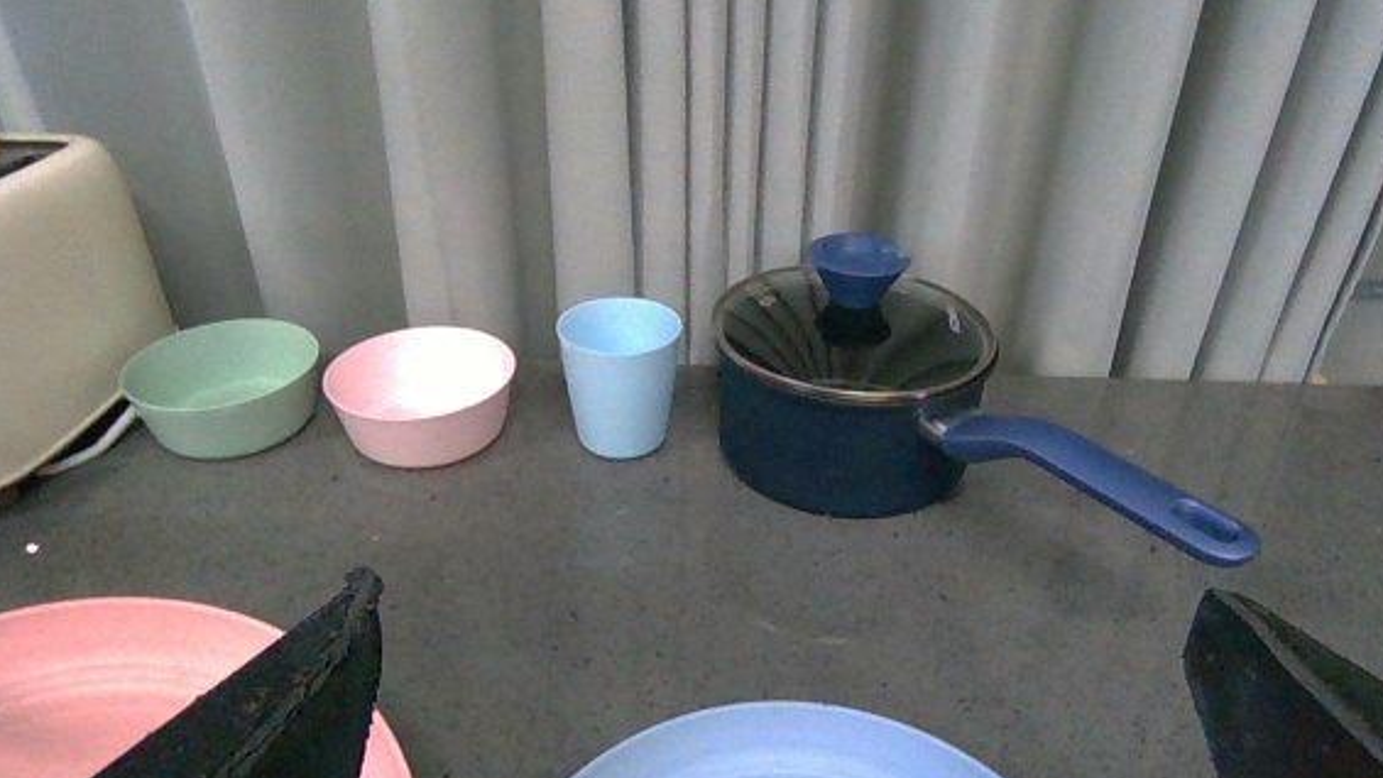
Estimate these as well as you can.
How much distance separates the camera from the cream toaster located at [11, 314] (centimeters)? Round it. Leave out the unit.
55
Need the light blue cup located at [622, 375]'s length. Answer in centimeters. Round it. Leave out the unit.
11
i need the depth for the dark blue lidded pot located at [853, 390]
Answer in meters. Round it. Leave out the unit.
0.51
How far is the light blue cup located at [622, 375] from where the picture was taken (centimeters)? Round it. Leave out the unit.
57
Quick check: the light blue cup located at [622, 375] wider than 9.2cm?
no
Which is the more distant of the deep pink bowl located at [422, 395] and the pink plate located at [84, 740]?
deep pink bowl
